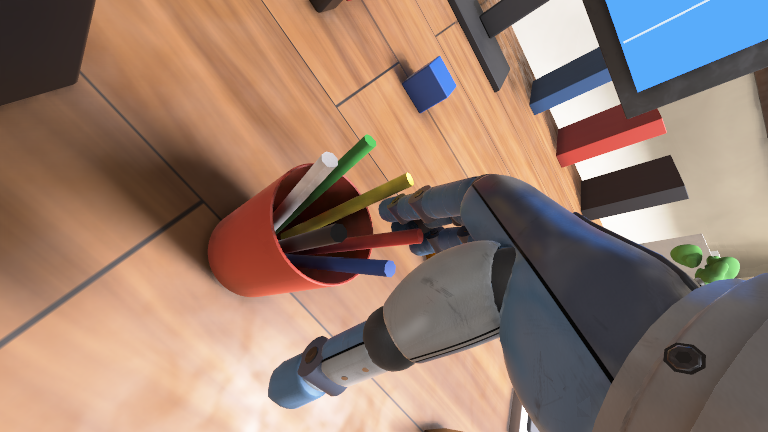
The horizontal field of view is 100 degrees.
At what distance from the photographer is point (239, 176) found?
246 mm

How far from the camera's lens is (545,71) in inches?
77.52

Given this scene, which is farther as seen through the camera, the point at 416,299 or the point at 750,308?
the point at 416,299

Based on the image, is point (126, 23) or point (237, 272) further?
point (126, 23)

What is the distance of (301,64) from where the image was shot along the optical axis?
0.33 meters

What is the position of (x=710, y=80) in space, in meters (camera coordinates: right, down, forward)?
(0.684, -0.284, 0.680)

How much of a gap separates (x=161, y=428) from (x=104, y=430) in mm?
25

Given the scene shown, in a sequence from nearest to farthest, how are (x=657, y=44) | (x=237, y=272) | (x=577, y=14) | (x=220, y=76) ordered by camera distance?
(x=237, y=272) < (x=220, y=76) < (x=657, y=44) < (x=577, y=14)

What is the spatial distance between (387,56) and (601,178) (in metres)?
1.14

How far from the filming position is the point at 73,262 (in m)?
0.17

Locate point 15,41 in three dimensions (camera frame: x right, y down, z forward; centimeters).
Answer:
(-15.0, -7.1, 13.2)

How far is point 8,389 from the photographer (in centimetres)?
14.2

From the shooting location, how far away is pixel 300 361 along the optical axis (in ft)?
0.36

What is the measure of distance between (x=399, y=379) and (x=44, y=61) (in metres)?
0.33

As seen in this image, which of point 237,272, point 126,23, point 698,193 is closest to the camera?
point 237,272

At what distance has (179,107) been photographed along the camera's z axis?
0.23 meters

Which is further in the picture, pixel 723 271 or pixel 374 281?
pixel 723 271

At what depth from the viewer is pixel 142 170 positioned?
20.1 cm

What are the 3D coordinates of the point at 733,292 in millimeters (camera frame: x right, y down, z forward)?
(47, 10, 44)

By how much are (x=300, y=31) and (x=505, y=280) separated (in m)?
0.35

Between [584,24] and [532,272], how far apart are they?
88.96 inches

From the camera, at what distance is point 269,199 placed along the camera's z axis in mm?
160

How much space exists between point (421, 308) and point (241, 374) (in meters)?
0.18
